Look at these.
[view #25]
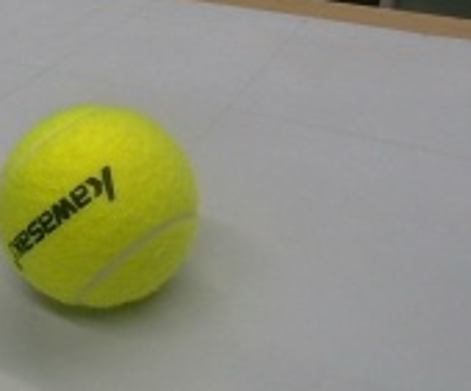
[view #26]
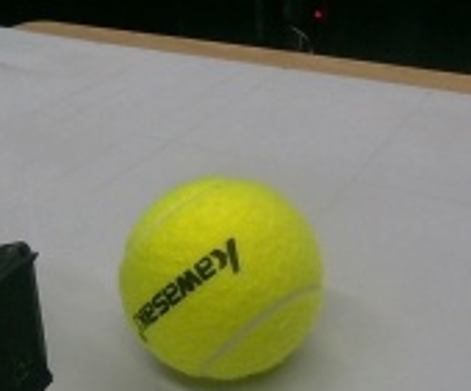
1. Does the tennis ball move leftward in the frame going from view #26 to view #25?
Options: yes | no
yes
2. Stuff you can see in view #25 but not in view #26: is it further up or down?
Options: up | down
down
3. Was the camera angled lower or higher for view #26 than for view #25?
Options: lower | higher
higher
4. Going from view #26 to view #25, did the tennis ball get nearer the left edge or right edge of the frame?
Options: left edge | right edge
left edge
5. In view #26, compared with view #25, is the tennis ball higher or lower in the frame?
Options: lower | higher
lower
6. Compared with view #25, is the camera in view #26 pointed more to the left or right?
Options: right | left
left
